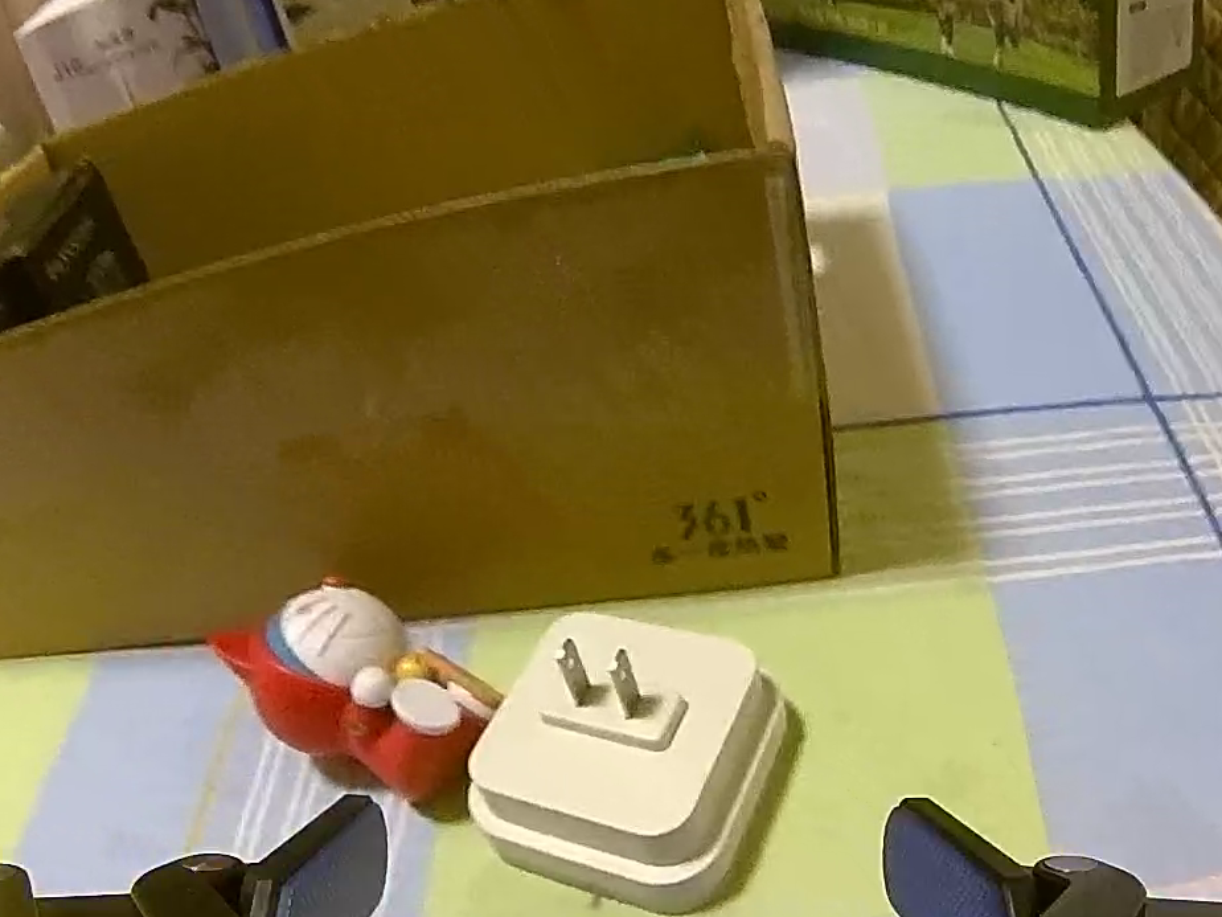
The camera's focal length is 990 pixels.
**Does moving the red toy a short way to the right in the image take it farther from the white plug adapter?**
no

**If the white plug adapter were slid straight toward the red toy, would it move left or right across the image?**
left

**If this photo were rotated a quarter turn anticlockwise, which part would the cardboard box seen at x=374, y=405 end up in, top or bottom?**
bottom

